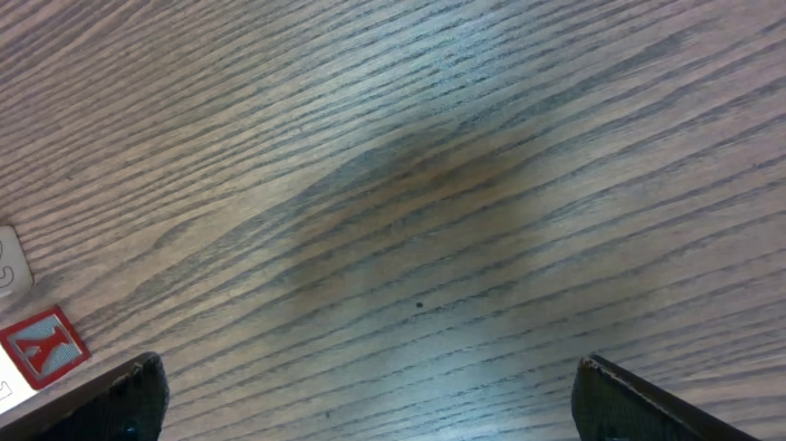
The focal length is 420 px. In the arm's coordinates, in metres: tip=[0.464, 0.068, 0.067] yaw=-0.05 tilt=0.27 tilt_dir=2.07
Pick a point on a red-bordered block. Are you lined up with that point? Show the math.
Red-bordered block: at (40, 341)
Spot straight below the gripper: (393, 274)
Error right in the image ≈ -0.152 m
Error up in the image ≈ -0.036 m
Image right, in the arm's axes = (cos(yaw), sin(yaw)) = (cos(-0.05), sin(-0.05)) = (0.999, -0.050)
Image up, in the arm's axes = (-sin(yaw), cos(yaw)) = (0.050, 0.999)
Move = error right * image right + error up * image up = -0.152 * (0.999, -0.050) + (-0.036) * (0.050, 0.999) = (-0.154, -0.028) m
New position = tip + move = (0.464, 0.068) + (-0.154, -0.028) = (0.310, 0.040) m
Distance to move = sqrt((-0.154)^2 + (-0.028)^2) = 0.157 m
Lined up (within 0.02 m)? 0.157 >= 0.02, so no
